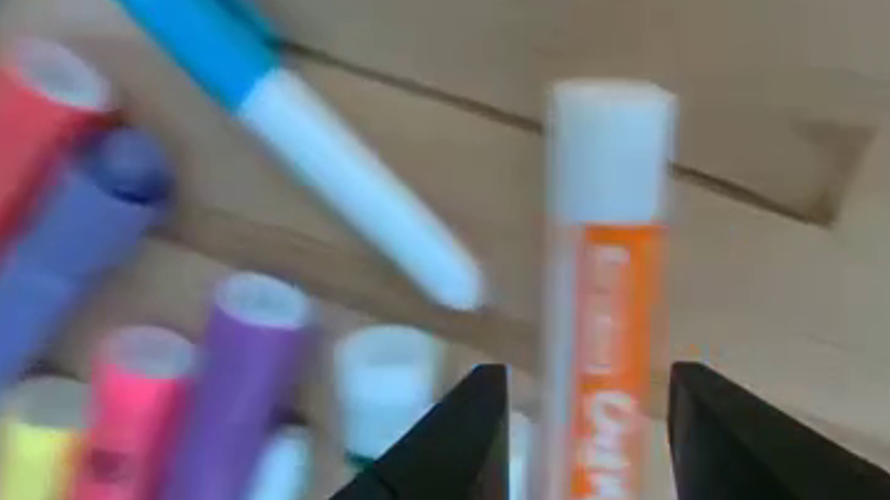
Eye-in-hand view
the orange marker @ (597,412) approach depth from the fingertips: 0.9 in
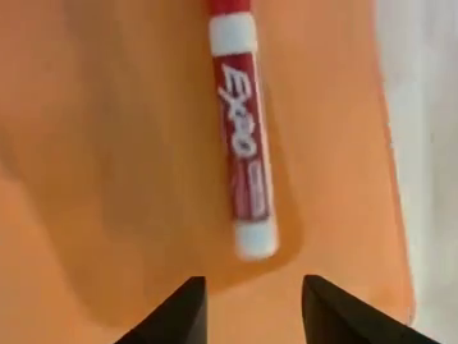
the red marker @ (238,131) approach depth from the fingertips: 2.5 in
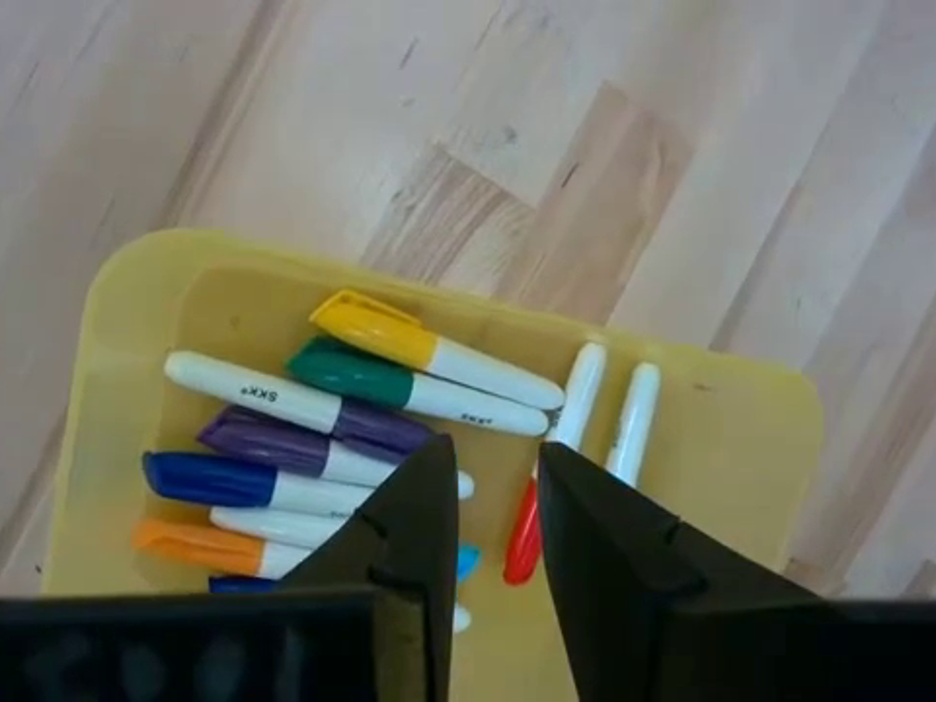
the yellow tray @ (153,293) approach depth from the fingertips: 3.2 in
